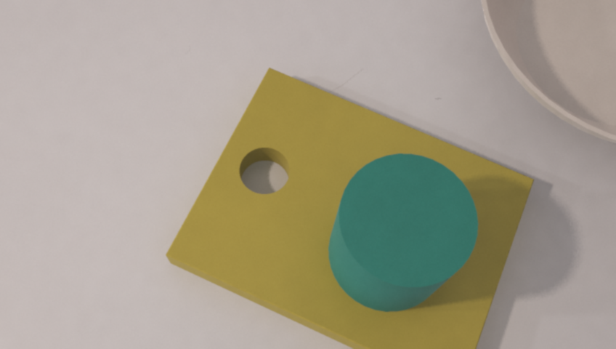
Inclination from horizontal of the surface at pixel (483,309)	0°
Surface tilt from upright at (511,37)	44°
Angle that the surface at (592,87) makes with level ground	0°
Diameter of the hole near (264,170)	2.1 cm
